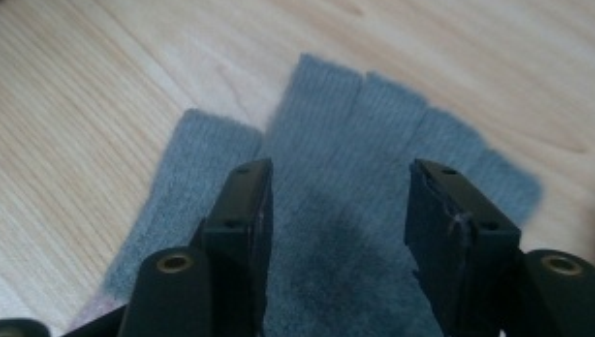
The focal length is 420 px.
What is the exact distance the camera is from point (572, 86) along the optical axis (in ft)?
0.532

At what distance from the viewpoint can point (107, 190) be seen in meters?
0.139

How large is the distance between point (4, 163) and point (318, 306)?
0.117m

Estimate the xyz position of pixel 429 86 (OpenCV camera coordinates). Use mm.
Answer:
(50, -31, 160)

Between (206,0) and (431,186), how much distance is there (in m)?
0.131

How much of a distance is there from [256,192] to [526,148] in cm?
11.3

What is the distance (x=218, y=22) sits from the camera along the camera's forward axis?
0.169m

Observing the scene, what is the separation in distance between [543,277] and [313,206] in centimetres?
6.2

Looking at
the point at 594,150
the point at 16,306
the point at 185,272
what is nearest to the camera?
the point at 185,272

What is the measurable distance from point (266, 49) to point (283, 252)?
0.088 meters

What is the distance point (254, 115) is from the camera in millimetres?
152

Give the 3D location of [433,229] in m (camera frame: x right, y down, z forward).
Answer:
(0.026, 0.012, 0.082)

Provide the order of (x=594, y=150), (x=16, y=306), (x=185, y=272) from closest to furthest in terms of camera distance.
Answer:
(x=185, y=272)
(x=16, y=306)
(x=594, y=150)

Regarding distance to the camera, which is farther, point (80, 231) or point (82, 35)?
point (82, 35)

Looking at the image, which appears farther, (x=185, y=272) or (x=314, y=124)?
(x=314, y=124)

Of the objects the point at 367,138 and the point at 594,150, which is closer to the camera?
the point at 367,138

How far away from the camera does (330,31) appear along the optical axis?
16.9 cm

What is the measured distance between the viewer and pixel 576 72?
165 mm

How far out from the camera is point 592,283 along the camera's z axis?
0.062 metres

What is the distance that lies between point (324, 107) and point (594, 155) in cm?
10.0

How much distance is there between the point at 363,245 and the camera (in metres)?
0.109

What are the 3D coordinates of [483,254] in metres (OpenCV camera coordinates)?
(0.030, 0.014, 0.068)

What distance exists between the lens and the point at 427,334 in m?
0.105
